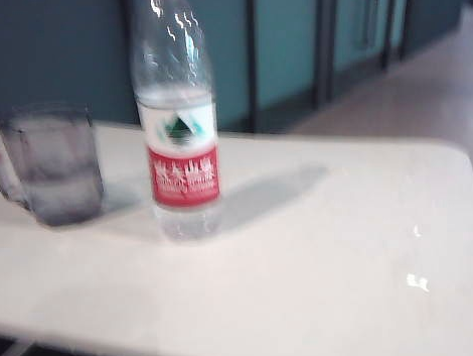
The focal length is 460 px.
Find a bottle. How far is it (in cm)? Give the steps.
Position in the image: (169, 60)
Endpoints: (139, 114), (214, 103)
Size in the image = √((214 - 139)² + (114 - 103)²) = 76 px
Actual size ≈ 5.9 cm
Distance from the camera = focal length × actual size / size in the image = 460 × 5.9 / 76 = 35.7 cm
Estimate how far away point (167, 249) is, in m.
0.41
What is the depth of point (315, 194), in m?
0.51
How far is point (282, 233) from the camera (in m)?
0.43
